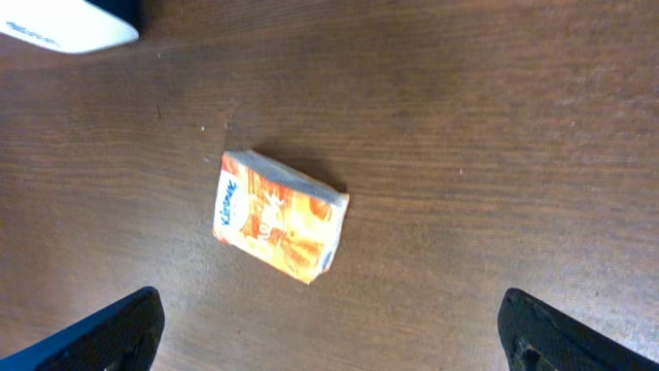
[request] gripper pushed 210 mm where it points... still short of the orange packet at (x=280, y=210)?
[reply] no
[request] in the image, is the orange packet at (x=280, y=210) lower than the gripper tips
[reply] No.
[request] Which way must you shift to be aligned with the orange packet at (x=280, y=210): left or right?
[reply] Pretty sure it's left.
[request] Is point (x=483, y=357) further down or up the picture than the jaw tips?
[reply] In the picture, point (x=483, y=357) appears further down.
